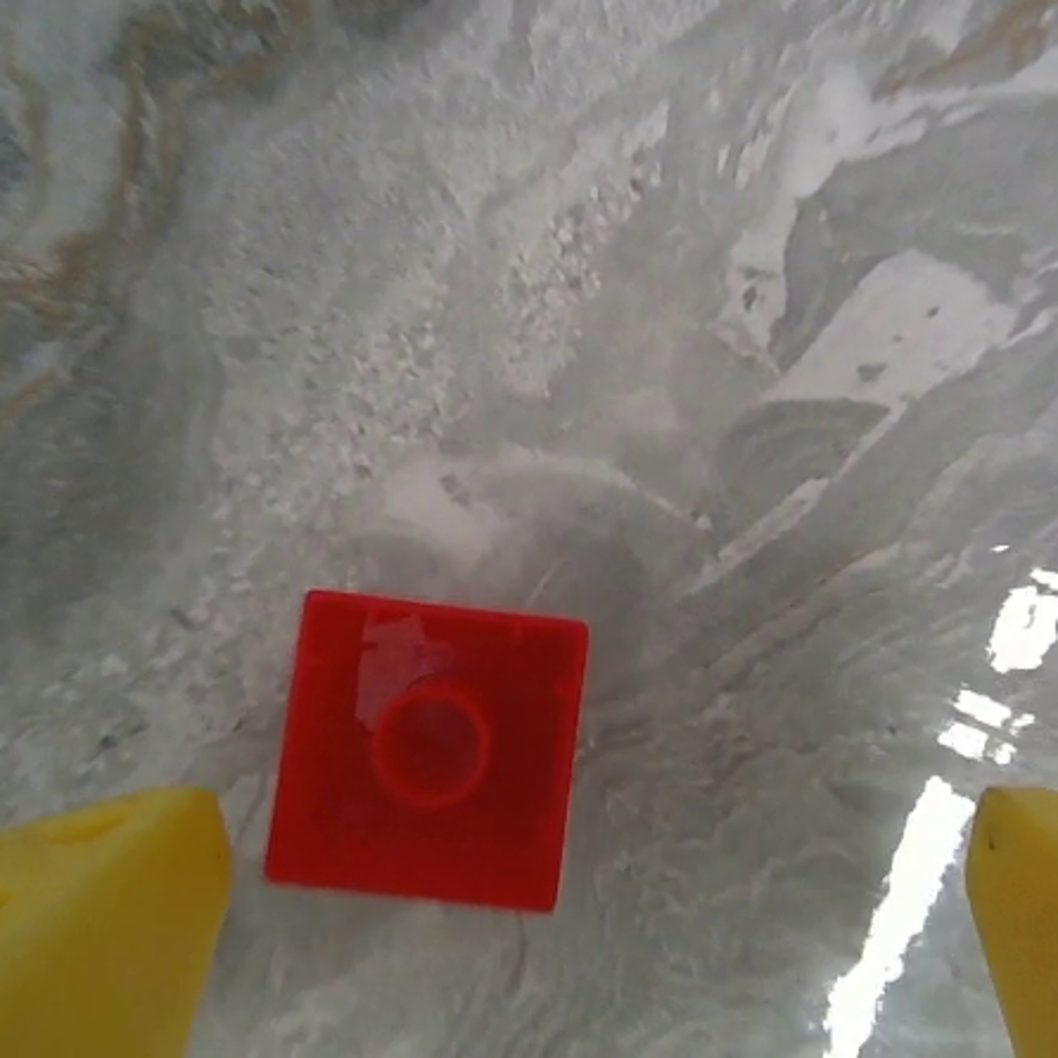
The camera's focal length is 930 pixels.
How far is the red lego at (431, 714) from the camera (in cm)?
10.1
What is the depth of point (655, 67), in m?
0.135
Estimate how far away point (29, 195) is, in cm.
12.9
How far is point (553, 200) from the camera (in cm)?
13.3
